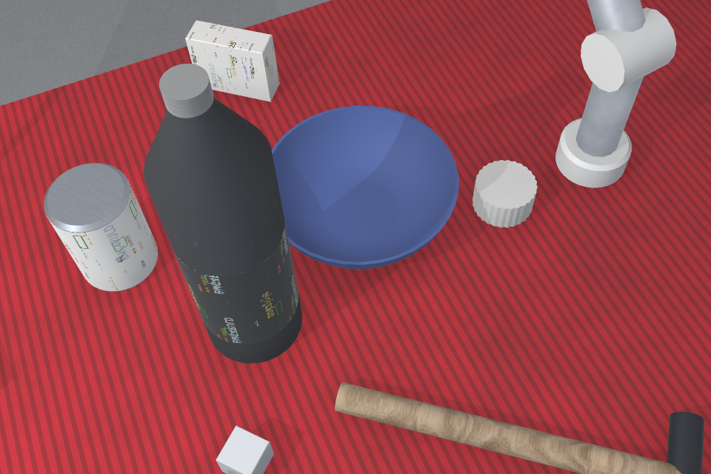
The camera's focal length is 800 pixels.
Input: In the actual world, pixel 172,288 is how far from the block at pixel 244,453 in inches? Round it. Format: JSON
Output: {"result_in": 8}
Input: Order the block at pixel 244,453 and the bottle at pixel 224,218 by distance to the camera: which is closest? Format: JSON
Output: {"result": "bottle"}
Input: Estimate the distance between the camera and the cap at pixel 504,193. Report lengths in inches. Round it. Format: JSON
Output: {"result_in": 30}
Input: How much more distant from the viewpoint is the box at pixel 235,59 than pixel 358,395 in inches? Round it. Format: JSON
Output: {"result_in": 7}
